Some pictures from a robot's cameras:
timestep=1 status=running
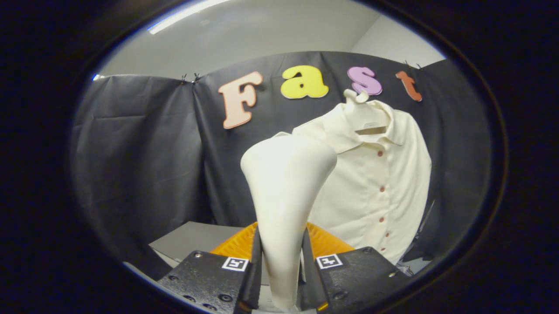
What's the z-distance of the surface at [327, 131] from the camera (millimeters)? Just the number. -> 301
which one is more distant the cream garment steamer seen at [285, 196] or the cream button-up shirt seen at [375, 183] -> cream button-up shirt
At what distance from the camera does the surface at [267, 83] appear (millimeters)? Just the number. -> 628
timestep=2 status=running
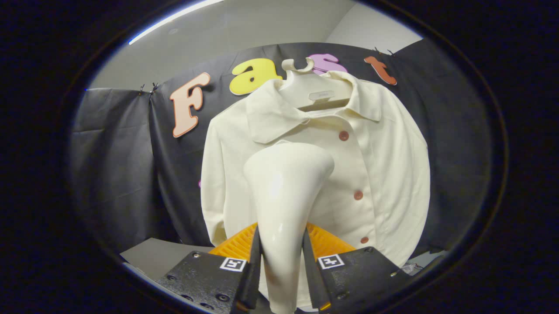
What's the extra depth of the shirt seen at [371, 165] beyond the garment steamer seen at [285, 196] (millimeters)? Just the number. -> 60
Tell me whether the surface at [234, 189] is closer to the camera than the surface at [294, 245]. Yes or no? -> No.
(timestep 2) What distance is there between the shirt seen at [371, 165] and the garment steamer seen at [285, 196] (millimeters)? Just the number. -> 139
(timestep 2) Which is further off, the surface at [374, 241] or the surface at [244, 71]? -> surface at [244, 71]
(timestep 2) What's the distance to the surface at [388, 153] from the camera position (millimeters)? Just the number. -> 178
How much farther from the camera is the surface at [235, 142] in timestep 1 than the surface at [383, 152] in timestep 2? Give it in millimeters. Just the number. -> 509
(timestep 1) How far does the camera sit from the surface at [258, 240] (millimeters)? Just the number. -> 101
